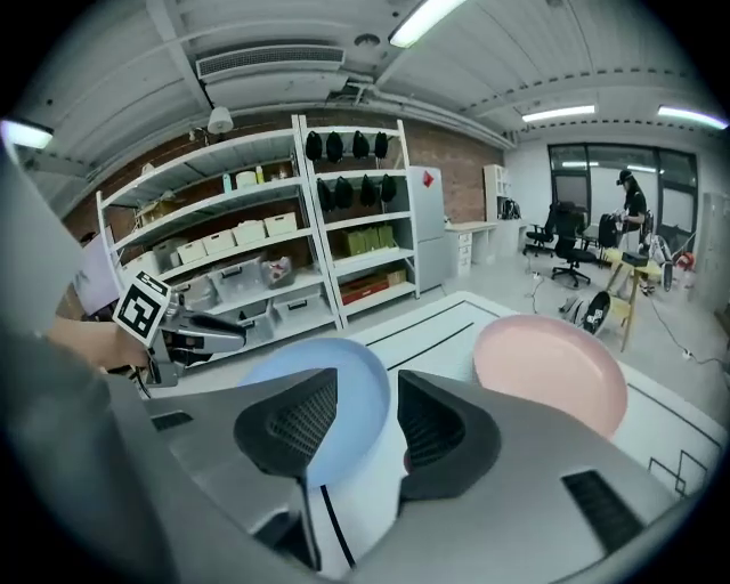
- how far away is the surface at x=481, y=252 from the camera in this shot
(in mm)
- Roughly 2722 mm from the viewpoint.
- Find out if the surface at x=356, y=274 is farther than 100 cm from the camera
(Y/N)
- Y
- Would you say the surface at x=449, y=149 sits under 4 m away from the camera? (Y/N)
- Y
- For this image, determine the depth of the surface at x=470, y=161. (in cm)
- It's 273.3 cm away.
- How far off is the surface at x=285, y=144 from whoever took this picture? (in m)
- I'd estimate 1.231 m.
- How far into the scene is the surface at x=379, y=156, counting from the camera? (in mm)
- 1418 mm from the camera.
